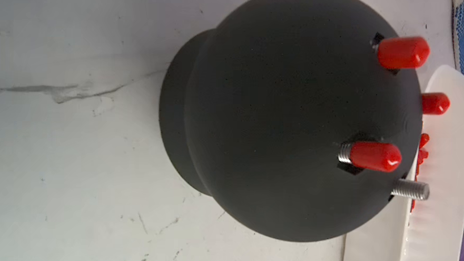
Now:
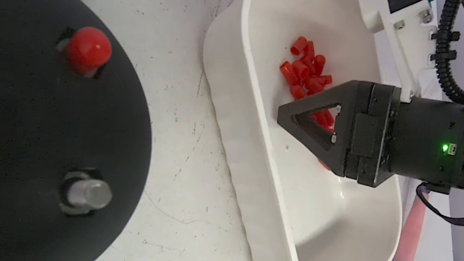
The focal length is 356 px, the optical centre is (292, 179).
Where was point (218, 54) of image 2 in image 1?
hidden
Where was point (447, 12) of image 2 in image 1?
moved
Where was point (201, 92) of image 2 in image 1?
hidden
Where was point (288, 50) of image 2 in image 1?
hidden
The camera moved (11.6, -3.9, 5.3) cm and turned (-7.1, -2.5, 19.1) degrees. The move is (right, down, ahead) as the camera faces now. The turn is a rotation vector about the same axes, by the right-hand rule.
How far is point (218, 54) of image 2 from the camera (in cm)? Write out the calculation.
In image 1: hidden, so can't triangulate
Estimated depth ≈ 24.4 cm
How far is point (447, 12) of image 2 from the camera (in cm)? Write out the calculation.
In image 1: it moved, so can't triangulate
Estimated depth ≈ 23.8 cm
